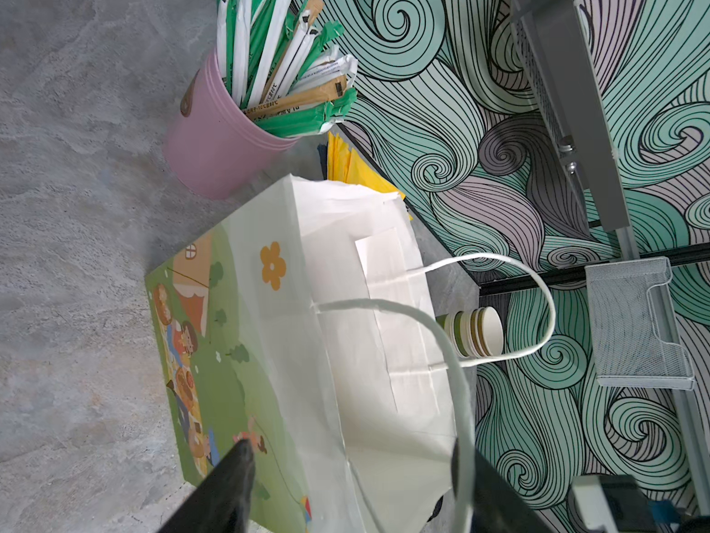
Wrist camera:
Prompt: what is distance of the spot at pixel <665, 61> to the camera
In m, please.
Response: I'd estimate 0.471 m.

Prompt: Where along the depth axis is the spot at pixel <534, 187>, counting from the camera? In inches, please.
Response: It's about 27.7 in away.

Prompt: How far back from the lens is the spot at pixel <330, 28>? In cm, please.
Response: It's about 29.9 cm away.

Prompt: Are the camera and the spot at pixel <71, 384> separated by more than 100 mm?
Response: Yes

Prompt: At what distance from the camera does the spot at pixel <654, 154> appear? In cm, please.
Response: Its depth is about 58.3 cm.

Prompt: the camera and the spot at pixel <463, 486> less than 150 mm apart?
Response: Yes

